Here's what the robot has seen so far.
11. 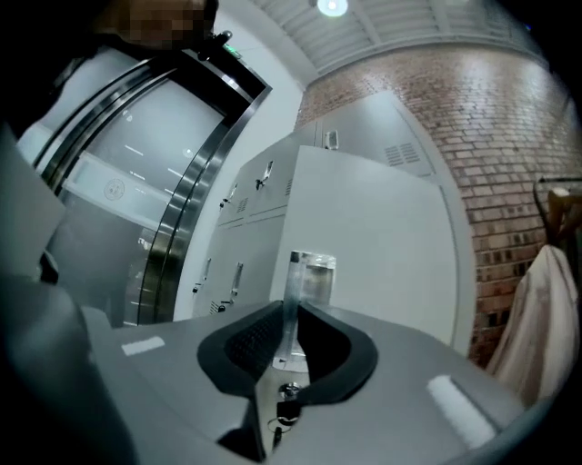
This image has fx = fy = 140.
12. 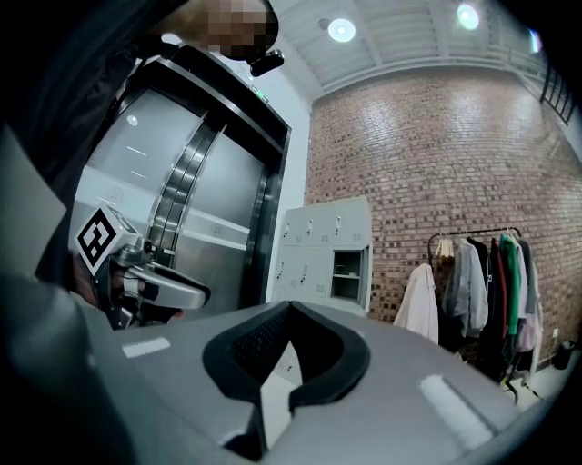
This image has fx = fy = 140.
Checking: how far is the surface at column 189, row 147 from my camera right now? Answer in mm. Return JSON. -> {"answer_mm": 981}
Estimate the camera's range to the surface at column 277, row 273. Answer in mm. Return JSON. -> {"answer_mm": 1438}
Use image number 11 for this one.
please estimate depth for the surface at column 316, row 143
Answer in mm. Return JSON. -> {"answer_mm": 424}
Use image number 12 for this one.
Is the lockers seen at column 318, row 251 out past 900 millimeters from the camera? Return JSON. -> {"answer": true}
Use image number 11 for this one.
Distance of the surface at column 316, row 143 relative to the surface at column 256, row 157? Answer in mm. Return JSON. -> {"answer_mm": 440}
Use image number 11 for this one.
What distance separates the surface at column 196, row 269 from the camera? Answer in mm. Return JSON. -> {"answer_mm": 616}
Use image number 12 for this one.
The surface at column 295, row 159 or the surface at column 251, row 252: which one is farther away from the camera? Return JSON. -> {"answer": "surface at column 295, row 159"}
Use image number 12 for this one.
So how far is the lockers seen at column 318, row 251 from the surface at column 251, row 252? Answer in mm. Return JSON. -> {"answer_mm": 742}
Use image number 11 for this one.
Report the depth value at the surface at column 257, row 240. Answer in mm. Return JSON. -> {"answer_mm": 419}
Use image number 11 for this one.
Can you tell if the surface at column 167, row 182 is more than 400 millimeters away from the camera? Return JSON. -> {"answer": true}
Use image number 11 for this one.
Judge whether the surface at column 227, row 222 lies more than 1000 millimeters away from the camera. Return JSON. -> {"answer": false}
